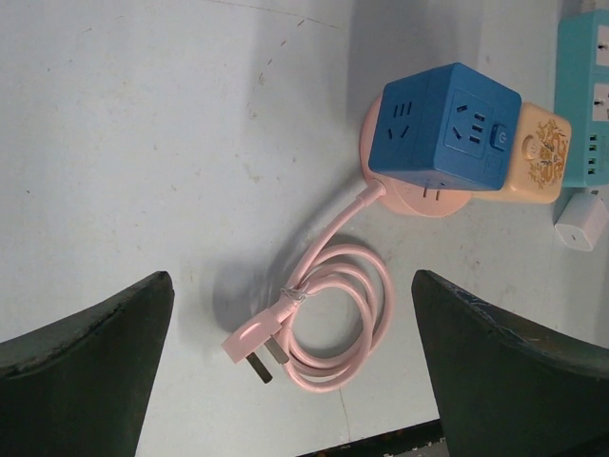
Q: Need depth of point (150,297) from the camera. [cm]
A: Roughly 12.5 cm
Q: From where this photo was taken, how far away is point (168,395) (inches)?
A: Roughly 10.0 in
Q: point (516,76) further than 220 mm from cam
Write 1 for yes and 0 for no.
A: 1
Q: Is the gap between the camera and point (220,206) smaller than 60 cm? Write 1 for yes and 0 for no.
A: 1
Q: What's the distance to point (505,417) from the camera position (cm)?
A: Roughly 8.3 cm
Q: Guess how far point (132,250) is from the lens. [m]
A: Roughly 0.233 m
